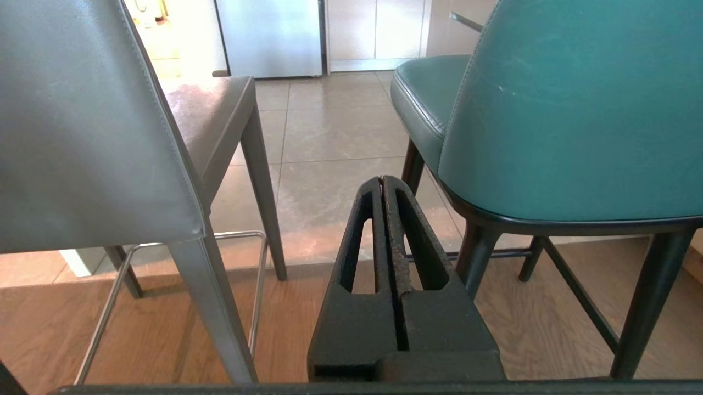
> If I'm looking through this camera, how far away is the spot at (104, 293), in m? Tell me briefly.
The spot at (104, 293) lies at roughly 0.939 metres from the camera.
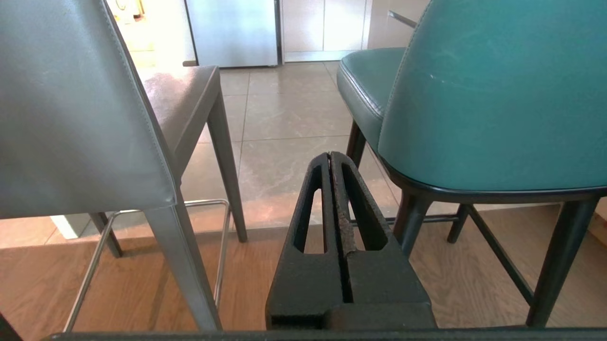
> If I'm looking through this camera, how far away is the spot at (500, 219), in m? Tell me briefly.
The spot at (500, 219) lies at roughly 1.044 metres from the camera.
